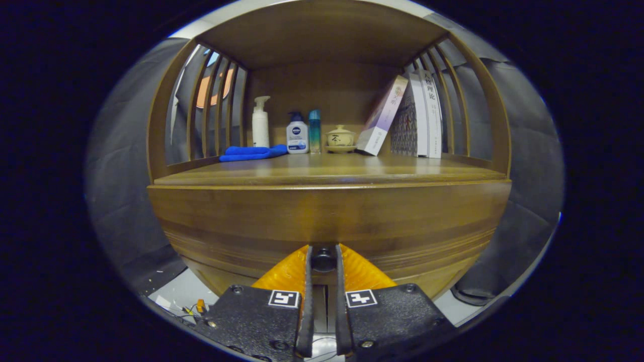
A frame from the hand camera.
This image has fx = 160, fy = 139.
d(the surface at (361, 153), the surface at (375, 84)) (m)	0.28
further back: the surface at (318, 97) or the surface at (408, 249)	surface at (318, 97)
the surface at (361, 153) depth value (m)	0.38
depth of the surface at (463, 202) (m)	0.13
